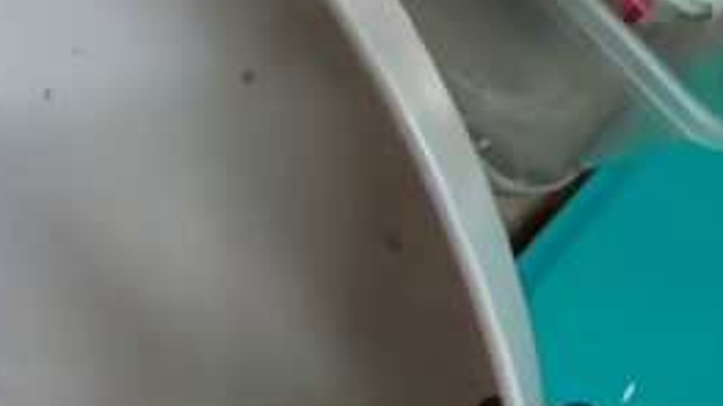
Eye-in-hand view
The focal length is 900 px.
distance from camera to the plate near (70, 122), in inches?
It's roughly 4.9 in from the lens.
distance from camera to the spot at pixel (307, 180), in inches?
It's roughly 4.2 in from the lens.
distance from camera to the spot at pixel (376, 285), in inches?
It's roughly 4.1 in from the lens.
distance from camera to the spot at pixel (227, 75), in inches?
It's roughly 4.2 in from the lens.
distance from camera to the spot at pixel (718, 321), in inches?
It's roughly 12.2 in from the lens.
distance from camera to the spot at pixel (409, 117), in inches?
It's roughly 3.2 in from the lens.
